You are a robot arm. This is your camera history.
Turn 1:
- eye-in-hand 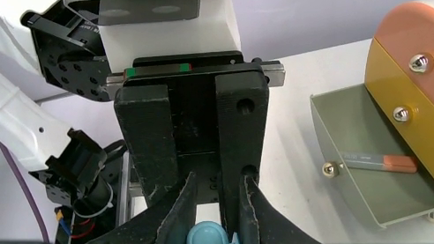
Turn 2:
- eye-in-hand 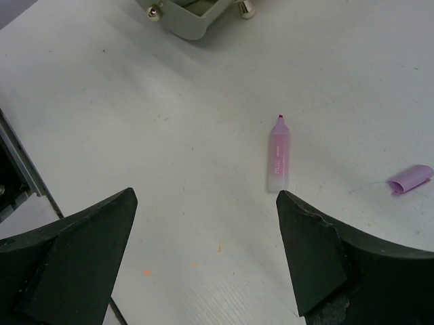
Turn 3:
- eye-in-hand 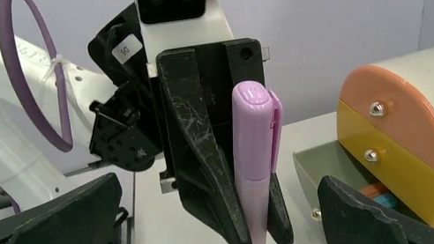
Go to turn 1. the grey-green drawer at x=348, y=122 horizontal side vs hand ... right
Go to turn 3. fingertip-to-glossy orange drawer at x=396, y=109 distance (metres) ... 0.337
